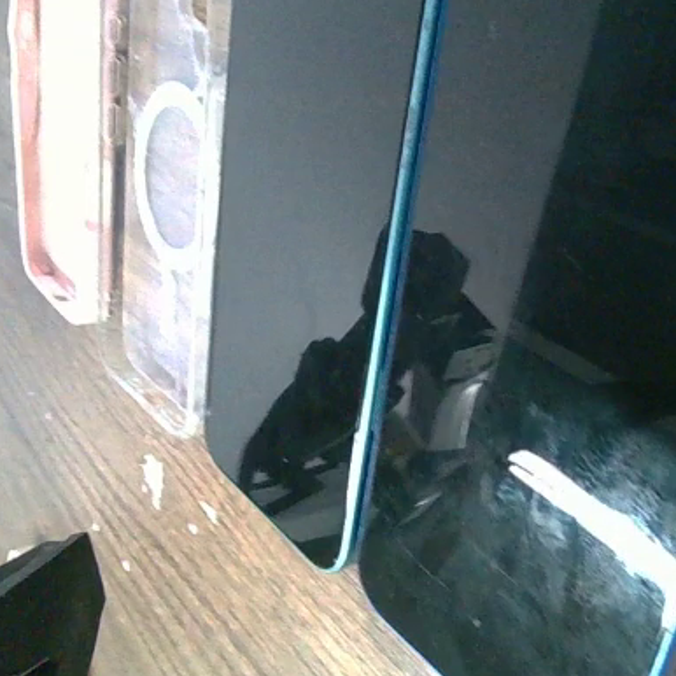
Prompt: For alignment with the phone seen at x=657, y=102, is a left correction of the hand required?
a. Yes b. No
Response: b

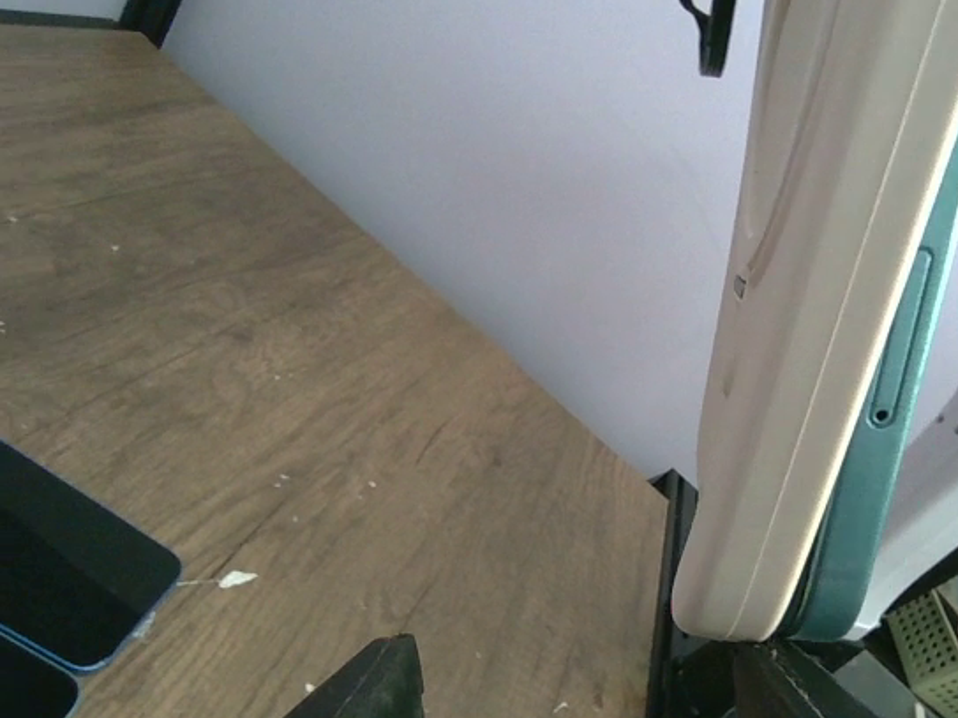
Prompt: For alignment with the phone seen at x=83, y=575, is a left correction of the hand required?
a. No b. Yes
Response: b

